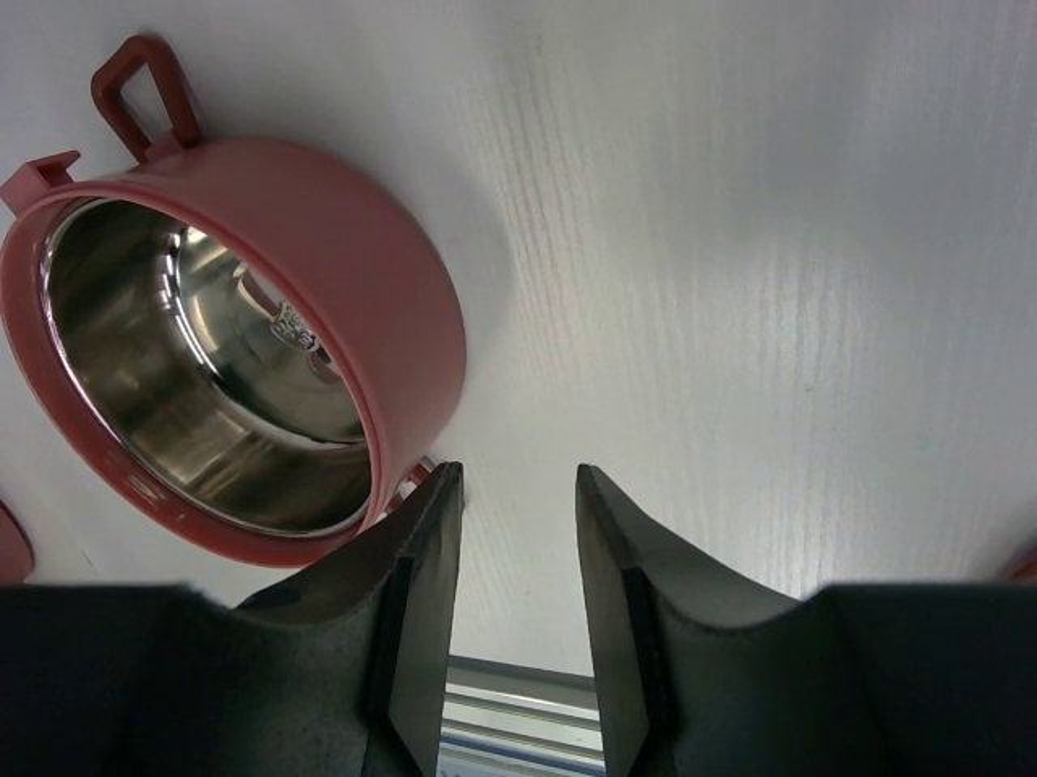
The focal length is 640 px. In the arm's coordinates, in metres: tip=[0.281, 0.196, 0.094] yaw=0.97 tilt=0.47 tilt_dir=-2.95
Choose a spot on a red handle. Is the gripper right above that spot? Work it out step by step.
Red handle: at (141, 49)
Going straight down, the gripper lands at: (604, 331)
Error right in the picture ≈ -0.161 m
Error up in the picture ≈ 0.087 m
Picture right, in the arm's axes = (cos(yaw), sin(yaw)) = (cos(0.97), sin(0.97)) = (0.565, 0.825)
Picture up, in the arm's axes = (-sin(yaw), cos(yaw)) = (-0.825, 0.565)
Move = error right × picture right + error up × picture up = -0.161 × (0.565, 0.825) + 0.087 × (-0.825, 0.565) = (-0.163, -0.084) m
New position = tip + move = (0.281, 0.196) + (-0.163, -0.084) = (0.118, 0.112) m
Distance to move = √((-0.163)² + (-0.084)²) = 0.183 m
Lined up (within 0.02 m)? 0.183 ≥ 0.02, so no
